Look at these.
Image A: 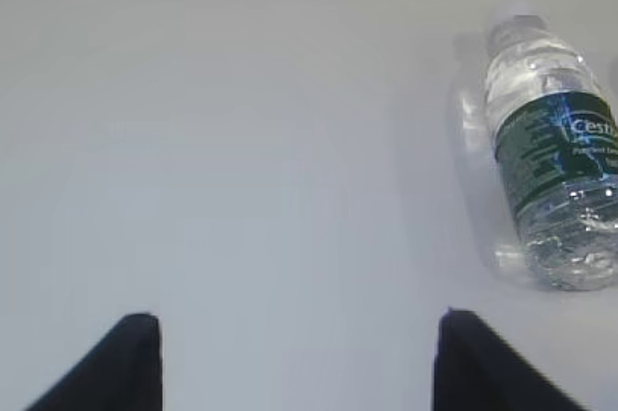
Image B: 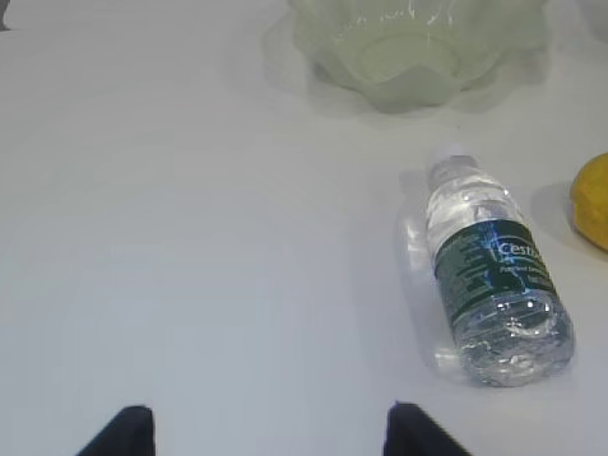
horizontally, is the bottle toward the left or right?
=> Right.
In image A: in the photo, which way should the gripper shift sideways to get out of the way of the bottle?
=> Left.
